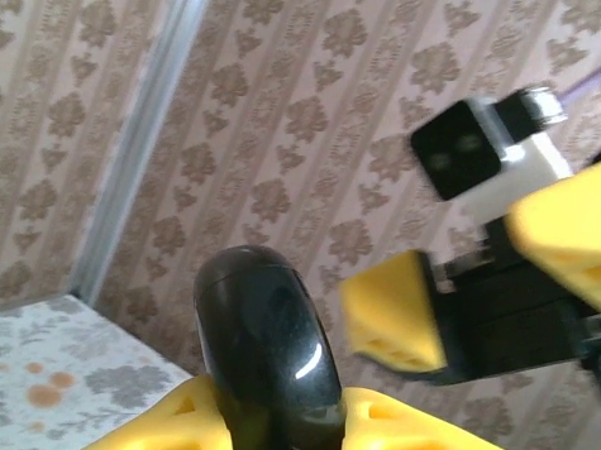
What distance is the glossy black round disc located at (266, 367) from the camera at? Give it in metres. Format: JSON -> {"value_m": 0.07}
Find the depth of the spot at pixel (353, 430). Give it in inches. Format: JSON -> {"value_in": 3}
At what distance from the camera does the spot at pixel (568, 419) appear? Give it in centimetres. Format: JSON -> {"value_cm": 65}
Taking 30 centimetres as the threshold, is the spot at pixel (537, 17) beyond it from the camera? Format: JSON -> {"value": true}
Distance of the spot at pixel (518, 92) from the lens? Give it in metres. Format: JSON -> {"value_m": 0.24}
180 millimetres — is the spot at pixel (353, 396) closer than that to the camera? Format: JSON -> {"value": true}
